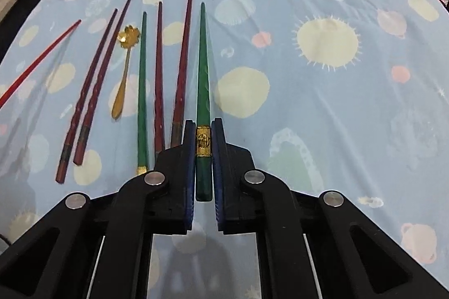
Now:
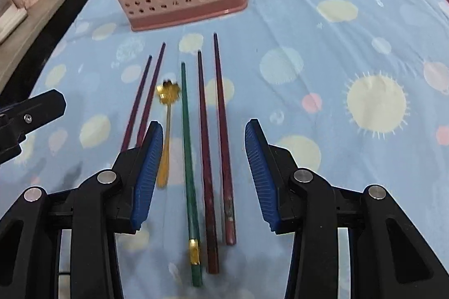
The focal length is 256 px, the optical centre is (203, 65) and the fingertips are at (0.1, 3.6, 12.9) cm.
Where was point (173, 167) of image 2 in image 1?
[128, 100]
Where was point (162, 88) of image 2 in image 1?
[123, 33]
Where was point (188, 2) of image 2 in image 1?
out of view
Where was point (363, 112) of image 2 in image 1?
[313, 48]
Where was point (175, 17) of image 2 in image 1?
out of view
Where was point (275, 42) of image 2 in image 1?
out of view
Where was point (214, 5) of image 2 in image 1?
out of view
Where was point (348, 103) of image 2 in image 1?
[298, 40]
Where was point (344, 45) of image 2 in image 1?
out of view
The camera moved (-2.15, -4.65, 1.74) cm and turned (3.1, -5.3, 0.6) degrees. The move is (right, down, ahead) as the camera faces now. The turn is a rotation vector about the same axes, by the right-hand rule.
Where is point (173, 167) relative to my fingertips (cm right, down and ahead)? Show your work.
In image 1: (128, 100)
Lens distortion: too large to triangulate
Depth ≈ 21.9 cm
Right of the camera ≈ -2.7 cm
Down from the camera ≈ 9.3 cm
Offset = (right, down, depth) - fingertips = (-2.7, 9.3, 21.9) - (0.1, 3.6, 12.9) = (-2.8, 5.7, 9.0) cm
Between the fingers? no
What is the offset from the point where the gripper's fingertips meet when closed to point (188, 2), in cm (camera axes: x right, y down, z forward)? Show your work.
In image 1: out of view, so can't triangulate
Depth ≈ 34.7 cm
Right of the camera ≈ -2.2 cm
Down from the camera ≈ -8.7 cm
Offset = (right, down, depth) - fingertips = (-2.2, -8.7, 34.7) - (0.1, 3.6, 12.9) = (-2.3, -12.3, 21.8) cm
Between the fingers? no
